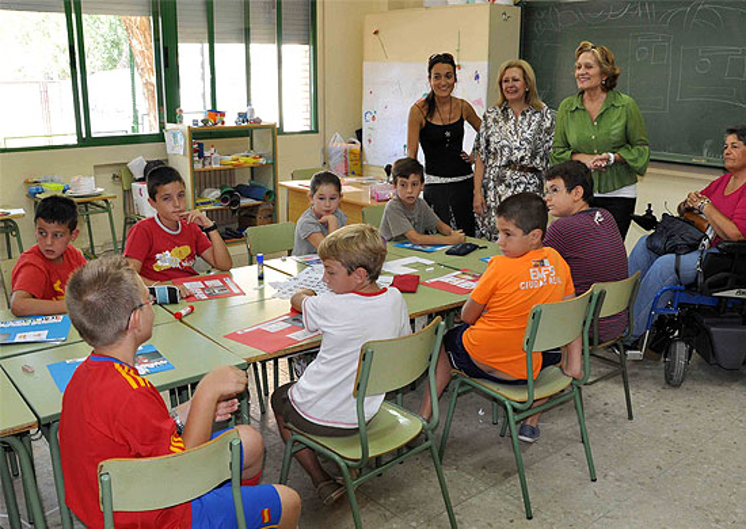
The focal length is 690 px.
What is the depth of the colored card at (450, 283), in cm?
324.0
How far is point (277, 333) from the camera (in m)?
2.54
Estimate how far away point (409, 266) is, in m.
3.54
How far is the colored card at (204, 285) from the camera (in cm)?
313.5
